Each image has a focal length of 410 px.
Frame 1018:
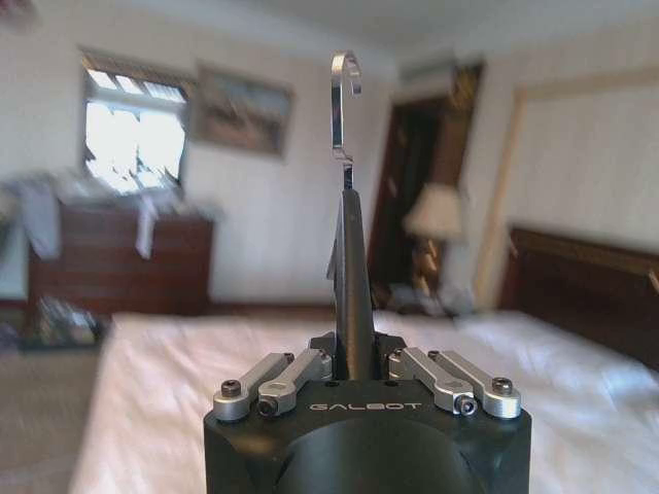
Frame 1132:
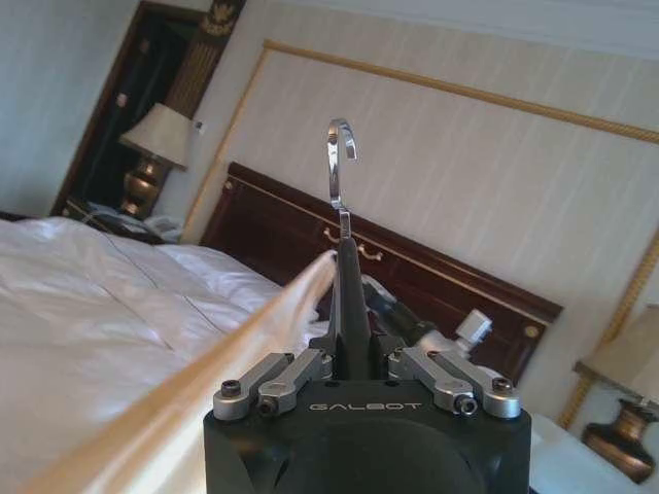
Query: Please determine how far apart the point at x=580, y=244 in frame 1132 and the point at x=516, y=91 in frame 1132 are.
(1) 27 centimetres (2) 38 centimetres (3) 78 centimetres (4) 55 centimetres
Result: 3
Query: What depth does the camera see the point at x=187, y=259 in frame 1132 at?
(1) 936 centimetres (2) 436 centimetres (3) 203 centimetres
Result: 3
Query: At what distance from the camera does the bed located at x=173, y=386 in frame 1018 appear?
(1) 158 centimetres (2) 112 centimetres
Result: 2
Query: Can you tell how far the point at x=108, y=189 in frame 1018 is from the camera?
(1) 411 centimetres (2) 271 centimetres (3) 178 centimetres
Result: 2
